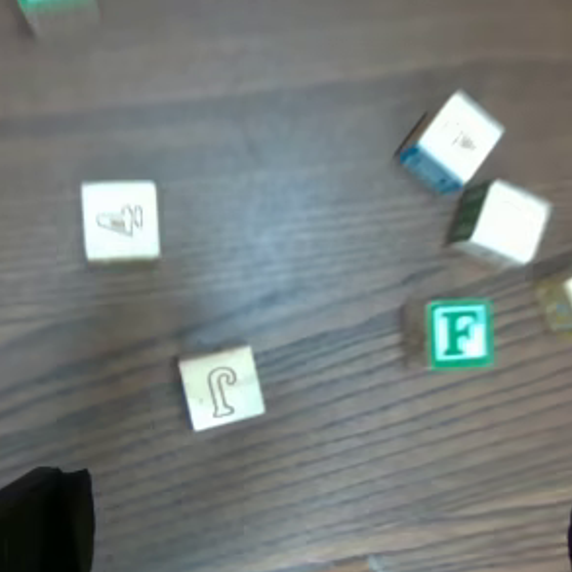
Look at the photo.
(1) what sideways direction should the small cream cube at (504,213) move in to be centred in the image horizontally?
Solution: left
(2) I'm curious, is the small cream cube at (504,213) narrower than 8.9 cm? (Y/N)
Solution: Y
